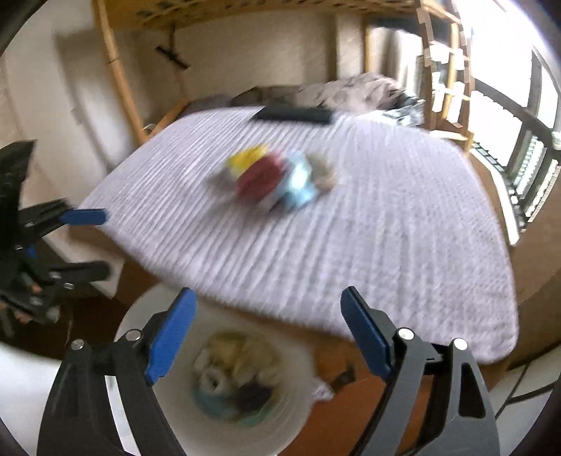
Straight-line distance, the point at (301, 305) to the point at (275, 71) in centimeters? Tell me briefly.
Estimated: 243.4 centimeters.
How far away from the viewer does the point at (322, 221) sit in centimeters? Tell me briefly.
18.9 centimeters or so.
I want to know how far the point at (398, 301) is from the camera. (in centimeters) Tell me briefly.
About 13.2 centimeters.
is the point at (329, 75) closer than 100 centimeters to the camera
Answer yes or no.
no
